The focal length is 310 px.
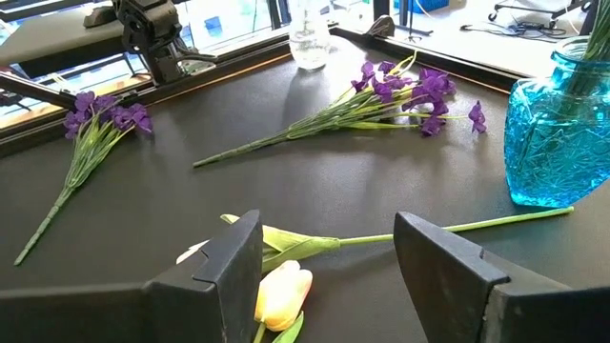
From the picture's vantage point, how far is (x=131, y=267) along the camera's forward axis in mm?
283

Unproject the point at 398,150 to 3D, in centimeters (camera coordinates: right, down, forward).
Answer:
(10.1, -2.6, 35.8)

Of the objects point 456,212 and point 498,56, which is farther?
point 498,56

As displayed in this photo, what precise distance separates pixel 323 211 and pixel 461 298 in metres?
0.234

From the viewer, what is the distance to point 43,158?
46.5 centimetres

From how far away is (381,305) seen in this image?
0.224 m

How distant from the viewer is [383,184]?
1.047 ft

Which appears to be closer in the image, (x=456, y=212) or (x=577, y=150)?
(x=577, y=150)

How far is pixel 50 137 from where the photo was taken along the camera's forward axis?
507 mm

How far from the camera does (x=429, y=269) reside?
0.083m

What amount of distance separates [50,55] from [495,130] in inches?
38.78

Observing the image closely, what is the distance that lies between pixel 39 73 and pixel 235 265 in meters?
1.012

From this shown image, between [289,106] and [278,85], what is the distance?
0.084m

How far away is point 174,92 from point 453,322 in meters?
0.599

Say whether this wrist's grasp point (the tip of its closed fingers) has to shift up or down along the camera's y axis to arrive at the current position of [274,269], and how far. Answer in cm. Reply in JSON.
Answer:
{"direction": "down", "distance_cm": 6.0}

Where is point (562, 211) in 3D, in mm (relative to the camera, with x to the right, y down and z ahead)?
(209, 33, 256)

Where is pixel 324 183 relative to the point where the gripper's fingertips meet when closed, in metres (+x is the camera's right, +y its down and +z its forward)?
(0.004, -0.007, 0.223)

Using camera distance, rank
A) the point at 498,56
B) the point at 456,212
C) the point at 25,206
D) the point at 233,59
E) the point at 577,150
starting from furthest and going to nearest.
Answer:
the point at 498,56 → the point at 233,59 → the point at 25,206 → the point at 456,212 → the point at 577,150

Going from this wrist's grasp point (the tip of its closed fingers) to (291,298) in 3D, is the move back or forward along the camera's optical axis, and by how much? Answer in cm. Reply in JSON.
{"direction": "forward", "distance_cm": 9.8}

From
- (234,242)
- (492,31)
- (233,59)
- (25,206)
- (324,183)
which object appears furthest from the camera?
(492,31)

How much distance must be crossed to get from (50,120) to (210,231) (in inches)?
17.64

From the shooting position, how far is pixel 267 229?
0.850 feet

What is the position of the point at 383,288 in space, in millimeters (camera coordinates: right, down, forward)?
(55, 88, 234)

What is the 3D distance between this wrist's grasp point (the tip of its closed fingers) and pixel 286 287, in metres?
0.121

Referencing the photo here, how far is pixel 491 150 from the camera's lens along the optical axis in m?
0.337

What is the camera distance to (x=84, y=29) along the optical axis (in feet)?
2.769

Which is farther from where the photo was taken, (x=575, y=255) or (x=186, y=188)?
(x=186, y=188)
